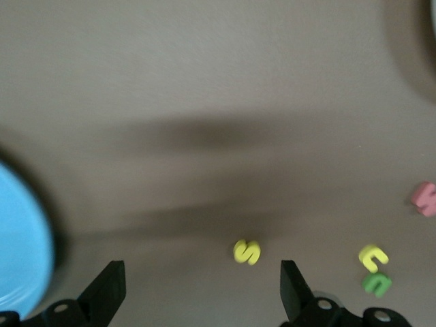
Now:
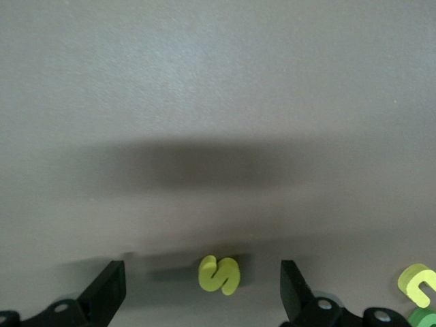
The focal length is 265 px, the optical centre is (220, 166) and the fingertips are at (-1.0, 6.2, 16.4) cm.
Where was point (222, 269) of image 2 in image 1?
[249, 248]
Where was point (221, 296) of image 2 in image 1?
[247, 266]
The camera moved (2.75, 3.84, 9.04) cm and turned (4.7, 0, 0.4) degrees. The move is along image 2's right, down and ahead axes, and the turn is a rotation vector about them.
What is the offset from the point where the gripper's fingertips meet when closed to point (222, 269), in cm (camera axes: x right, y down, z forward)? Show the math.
Match in image 1: (249, 248)
Lens distortion: small
Without the rotation = (249, 248) rotated by (-4.7, 0, -0.4) degrees = (251, 272)
Shift in x = 251 - 222 = 29 px
Pixels from centre = 251 - 220 = 31 px
Depth = (focal length × move right - pixels from centre × move ahead) / shift = (265 × 2.75 - 31 × 9.04) / 29 = (728.75 - 280.24) / 29 = 448.51 / 29 = 15.5 cm
Right of the camera = (x - centre x) × depth / focal length = (222 - 220) × 15.5 / 265 = 0.1 cm
Down from the camera = (y - centre y) × depth / focal length = (269 - 166) × 15.5 / 265 = 6.0 cm
From the fingertips = (right, down, depth) - fingertips = (0.1, 6.0, 15.5) - (-1.0, 6.2, 16.4) = (1.1, -0.2, -0.9) cm
Between the fingers? yes
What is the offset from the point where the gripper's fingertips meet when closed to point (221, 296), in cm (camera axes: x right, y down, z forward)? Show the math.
Match in image 1: (247, 266)
Lens distortion: small
Without the rotation = (247, 266) rotated by (-4.7, 0, -0.4) degrees = (249, 291)
Shift in x = 249 - 221 = 28 px
Pixels from centre = 249 - 220 = 29 px
Depth = (focal length × move right - pixels from centre × move ahead) / shift = (265 × 2.75 - 29 × 9.04) / 28 = (728.75 - 262.16) / 28 = 466.59 / 28 = 16.7 cm
Right of the camera = (x - centre x) × depth / focal length = (221 - 220) × 16.7 / 265 = 0.1 cm
Down from the camera = (y - centre y) × depth / focal length = (296 - 166) × 16.7 / 265 = 8.2 cm
From the fingertips = (right, down, depth) - fingertips = (0.1, 8.2, 16.7) - (-1.0, 6.2, 16.4) = (1.1, 2.0, 0.3) cm
Between the fingers? no
